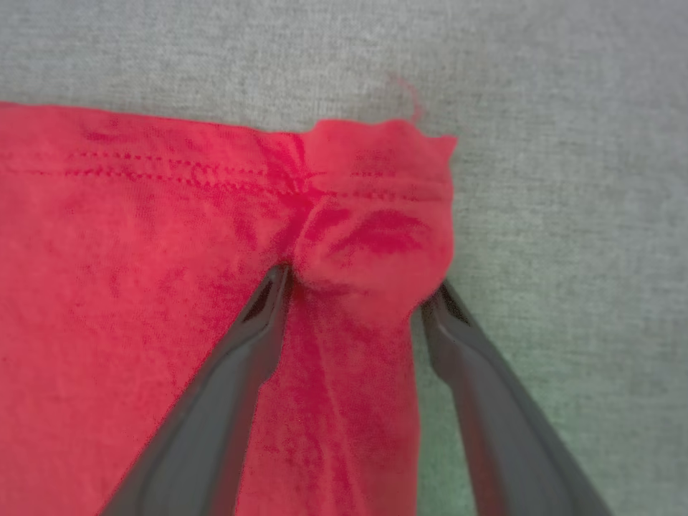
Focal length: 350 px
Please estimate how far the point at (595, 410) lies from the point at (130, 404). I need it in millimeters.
142 mm.
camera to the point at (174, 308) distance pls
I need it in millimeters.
104 mm.
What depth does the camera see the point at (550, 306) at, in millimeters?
103 mm.
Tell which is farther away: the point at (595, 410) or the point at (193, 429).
The point at (595, 410).
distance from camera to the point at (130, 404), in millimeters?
108 mm.
